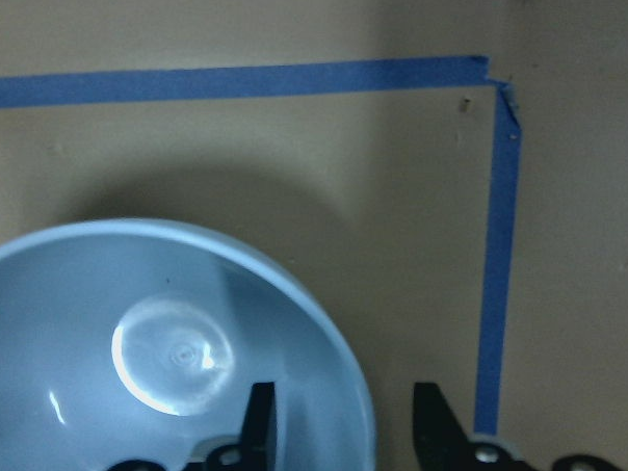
What's the camera depth reading for the surface at <406, 35>?
15.8 cm
From where the camera is, is the surface at <497, 354> the more distant one compared to the surface at <243, 12>? Answer yes or no.
yes
Based on this photo, what's the distance between the blue bowl seen at <102, 294> and the surface at <416, 54>?
13.5 cm
